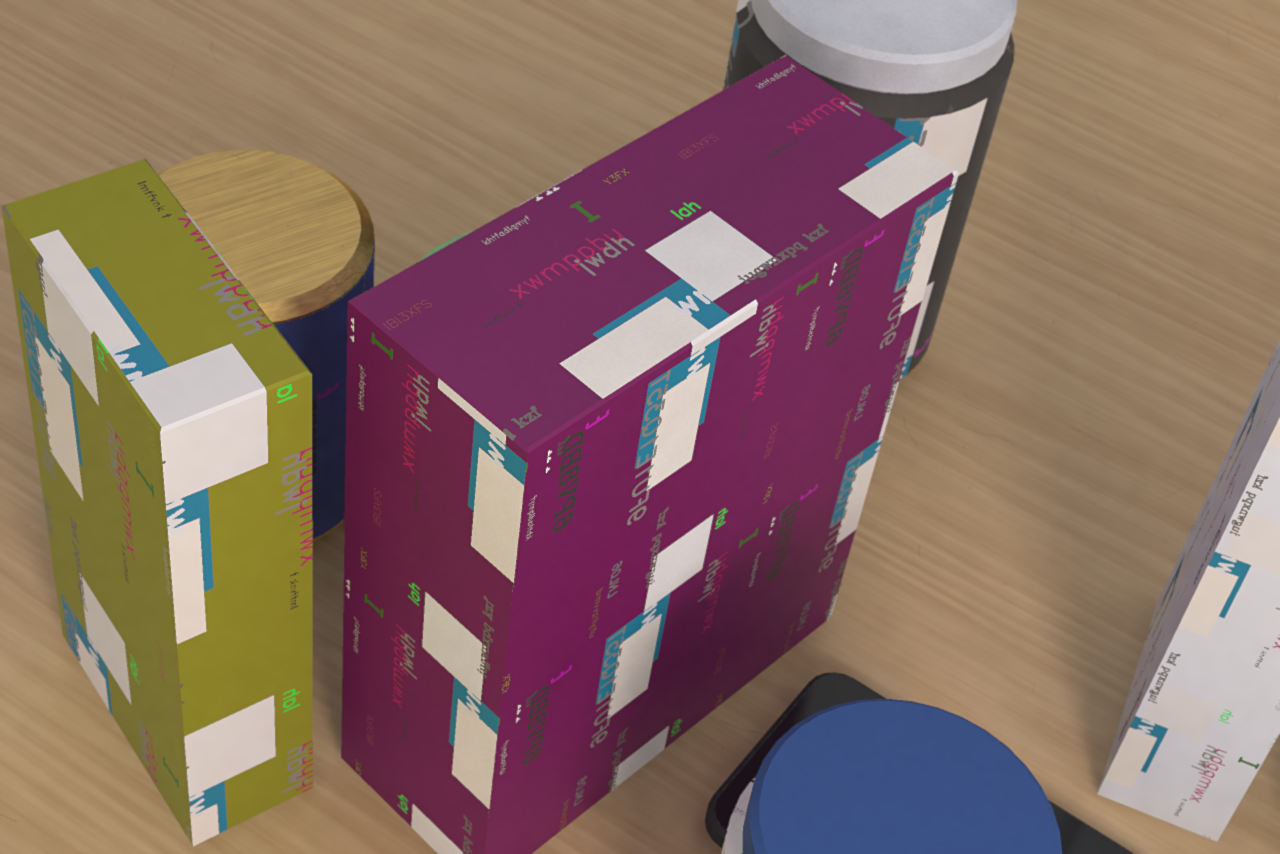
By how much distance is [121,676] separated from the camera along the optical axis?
600mm

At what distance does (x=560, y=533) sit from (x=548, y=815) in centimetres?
13.4

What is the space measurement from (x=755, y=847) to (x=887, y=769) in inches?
1.52

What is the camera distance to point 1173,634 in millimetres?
594

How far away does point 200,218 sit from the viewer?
2.028 feet

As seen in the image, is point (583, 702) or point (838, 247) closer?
point (838, 247)

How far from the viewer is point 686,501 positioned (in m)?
0.55

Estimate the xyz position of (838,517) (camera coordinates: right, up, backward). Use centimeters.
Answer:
(5.9, -2.7, -63.4)

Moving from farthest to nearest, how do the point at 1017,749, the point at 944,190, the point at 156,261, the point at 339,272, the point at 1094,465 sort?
the point at 1094,465 → the point at 1017,749 → the point at 339,272 → the point at 944,190 → the point at 156,261

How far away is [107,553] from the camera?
560 mm

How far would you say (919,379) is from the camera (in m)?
0.76

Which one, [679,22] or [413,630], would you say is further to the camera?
[679,22]

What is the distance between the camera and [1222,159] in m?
0.87

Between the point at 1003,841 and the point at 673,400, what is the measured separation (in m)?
0.13

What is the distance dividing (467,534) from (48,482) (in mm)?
148

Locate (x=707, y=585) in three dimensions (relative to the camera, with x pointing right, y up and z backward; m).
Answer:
(0.019, -0.044, -0.590)

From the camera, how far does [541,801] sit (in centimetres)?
59.5
